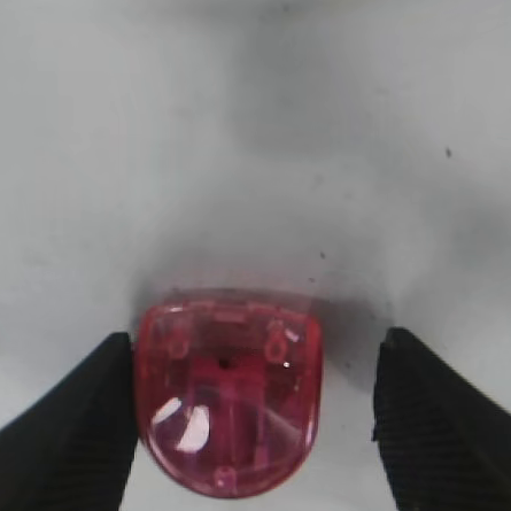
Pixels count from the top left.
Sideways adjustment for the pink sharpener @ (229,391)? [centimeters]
0.5 cm to the left
